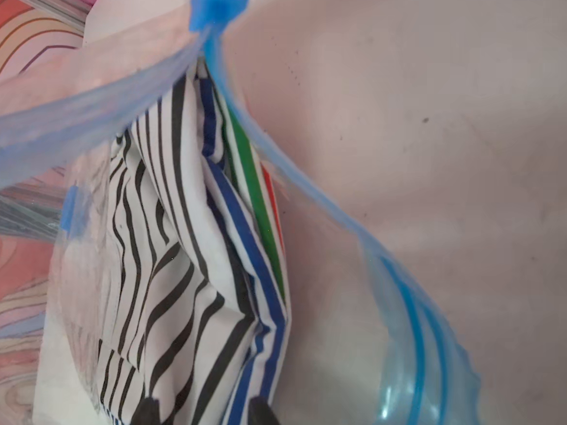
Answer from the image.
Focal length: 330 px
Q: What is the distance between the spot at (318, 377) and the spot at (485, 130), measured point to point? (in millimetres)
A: roughly 109 millimetres
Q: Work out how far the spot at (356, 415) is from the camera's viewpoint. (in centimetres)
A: I'd say 13.9 centimetres.
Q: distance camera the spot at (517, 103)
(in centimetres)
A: Depth: 12.5 centimetres.
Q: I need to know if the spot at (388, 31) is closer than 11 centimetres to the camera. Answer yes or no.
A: No.
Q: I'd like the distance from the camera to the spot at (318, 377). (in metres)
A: Roughly 0.152 metres from the viewpoint.
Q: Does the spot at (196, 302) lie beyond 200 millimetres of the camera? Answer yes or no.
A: No.
